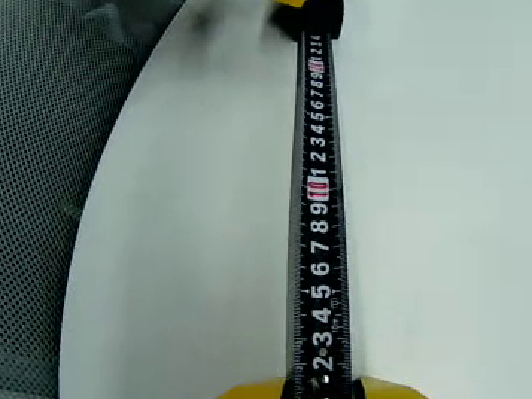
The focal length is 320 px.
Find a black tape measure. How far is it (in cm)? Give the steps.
Location: (319, 256)
Edges: (292, 227), (344, 226)
Size in pixels = √((344 − 292)² + (227 − 226)²) = 52 px
Real size ≈ 2.4 cm
Distance from the camera = focal length × real size ÷ size in pixels = 320 × 2.4 ÷ 52 = 14.8 cm
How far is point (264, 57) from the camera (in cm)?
21.4
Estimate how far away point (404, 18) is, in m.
0.230
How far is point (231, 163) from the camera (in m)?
0.175
